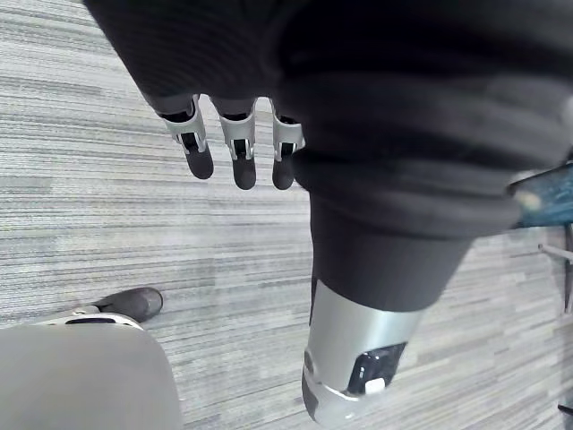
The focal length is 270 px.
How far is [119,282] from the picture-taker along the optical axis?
51.7 cm

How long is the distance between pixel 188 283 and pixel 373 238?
570 mm

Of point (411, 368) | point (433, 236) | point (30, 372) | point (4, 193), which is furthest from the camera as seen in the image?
point (411, 368)

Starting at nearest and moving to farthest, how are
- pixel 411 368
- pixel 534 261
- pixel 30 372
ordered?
1. pixel 30 372
2. pixel 411 368
3. pixel 534 261

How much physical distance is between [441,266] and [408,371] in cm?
88.6

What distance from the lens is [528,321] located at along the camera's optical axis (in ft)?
3.582

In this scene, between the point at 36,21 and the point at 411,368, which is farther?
the point at 411,368

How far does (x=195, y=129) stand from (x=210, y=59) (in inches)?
3.25

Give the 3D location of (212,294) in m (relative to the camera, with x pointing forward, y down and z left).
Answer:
(0.583, 0.152, 0.174)

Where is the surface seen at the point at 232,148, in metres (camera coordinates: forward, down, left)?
(0.166, -0.046, 0.038)

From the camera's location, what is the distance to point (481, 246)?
3.335 feet

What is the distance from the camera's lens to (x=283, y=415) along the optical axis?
620mm

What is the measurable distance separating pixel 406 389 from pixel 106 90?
3.418 ft

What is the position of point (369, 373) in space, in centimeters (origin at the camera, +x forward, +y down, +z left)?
(8.0, 4.4, -2.2)

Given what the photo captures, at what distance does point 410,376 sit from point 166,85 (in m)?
0.937

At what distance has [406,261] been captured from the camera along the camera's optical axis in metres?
0.063

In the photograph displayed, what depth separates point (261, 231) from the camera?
64.3cm

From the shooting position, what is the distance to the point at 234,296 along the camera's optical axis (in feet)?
1.971

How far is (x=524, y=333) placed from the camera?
3.484 feet

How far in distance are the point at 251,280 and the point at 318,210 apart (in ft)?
1.893

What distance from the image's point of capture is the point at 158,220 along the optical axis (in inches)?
21.78

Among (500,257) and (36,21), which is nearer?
(36,21)

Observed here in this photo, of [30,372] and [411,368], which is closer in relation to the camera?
[30,372]
